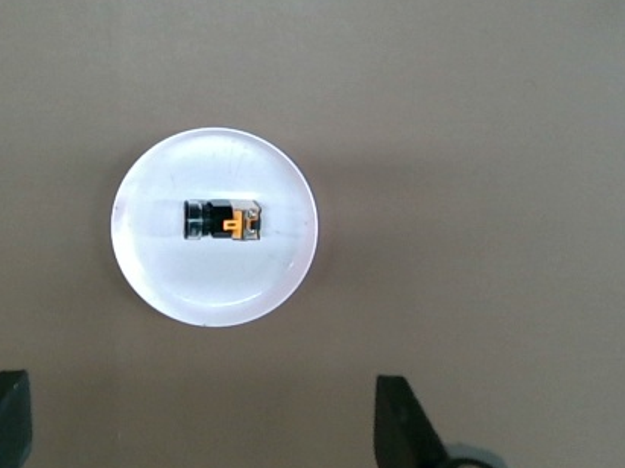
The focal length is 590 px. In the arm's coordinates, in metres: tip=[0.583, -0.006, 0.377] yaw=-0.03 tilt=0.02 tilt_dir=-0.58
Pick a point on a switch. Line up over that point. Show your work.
Switch: at (224, 221)
Spot straight below the gripper: (225, 190)
Error right in the image ~ -0.002 m
Error up in the image ~ -0.029 m
Image right, in the arm's axes = (cos(yaw), sin(yaw)) = (cos(-0.03), sin(-0.03)) = (1.000, -0.030)
Image up, in the arm's axes = (-sin(yaw), cos(yaw)) = (0.030, 1.000)
Move = error right * image right + error up * image up = -0.002 * (1.000, -0.030) + (-0.029) * (0.030, 1.000) = (-0.003, -0.029) m
Target = tip + move = (0.583, -0.006) + (-0.003, -0.029) = (0.580, -0.035) m
Length of the move = sqrt((-0.003)**2 + (-0.029)**2) = 0.029 m
Lined up already (within 0.02 m)? 0.029 >= 0.02, so no
